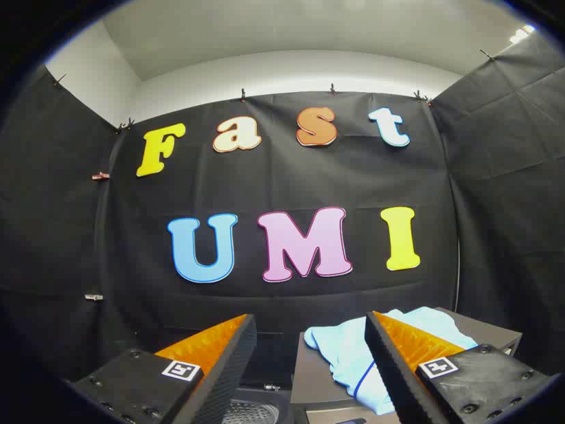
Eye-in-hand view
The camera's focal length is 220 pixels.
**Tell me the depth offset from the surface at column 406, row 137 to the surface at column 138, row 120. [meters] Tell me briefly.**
Roughly 0.30 m farther from the camera.

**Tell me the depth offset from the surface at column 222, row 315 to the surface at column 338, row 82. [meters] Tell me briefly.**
Roughly 0.31 m farther from the camera.

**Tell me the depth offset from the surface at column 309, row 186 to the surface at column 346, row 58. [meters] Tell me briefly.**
Roughly 0.23 m farther from the camera.

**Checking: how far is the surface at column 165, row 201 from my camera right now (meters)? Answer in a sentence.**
It's 0.95 m away.

